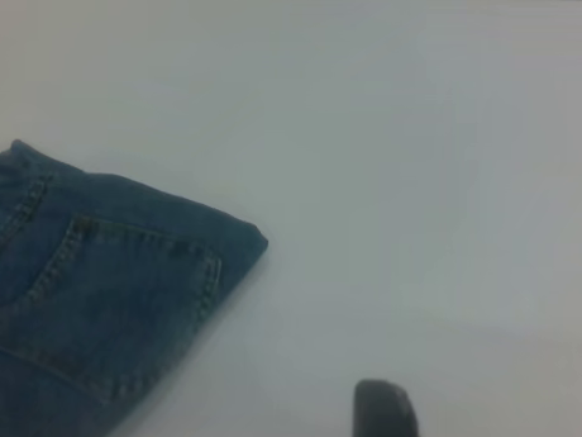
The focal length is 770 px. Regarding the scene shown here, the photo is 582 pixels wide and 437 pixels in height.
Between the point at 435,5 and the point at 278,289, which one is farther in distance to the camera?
the point at 435,5

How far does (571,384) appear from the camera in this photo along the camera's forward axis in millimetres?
462

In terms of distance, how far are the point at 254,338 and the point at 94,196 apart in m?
0.172

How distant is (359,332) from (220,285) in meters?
0.096

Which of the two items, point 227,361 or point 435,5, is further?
point 435,5

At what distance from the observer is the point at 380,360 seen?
1.564 ft

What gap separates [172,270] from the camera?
518 millimetres

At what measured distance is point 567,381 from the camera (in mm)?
464

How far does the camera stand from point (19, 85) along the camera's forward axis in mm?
658

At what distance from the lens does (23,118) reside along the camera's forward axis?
24.85 inches

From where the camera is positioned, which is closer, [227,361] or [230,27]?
[227,361]

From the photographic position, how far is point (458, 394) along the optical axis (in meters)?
0.460

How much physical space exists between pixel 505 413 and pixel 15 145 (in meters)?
0.407

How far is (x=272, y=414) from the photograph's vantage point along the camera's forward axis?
455 millimetres

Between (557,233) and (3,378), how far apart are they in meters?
0.374

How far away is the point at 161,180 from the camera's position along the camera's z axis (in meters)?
0.581

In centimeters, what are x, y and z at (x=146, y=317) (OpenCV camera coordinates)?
(-9.4, 6.4, 49.7)

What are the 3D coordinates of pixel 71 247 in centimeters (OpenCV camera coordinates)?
(-15.4, 2.1, 53.6)

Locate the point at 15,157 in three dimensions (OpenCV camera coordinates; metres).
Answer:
(-0.213, -0.047, 0.592)

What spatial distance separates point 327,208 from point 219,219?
3.08 inches

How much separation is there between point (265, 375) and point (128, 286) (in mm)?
114
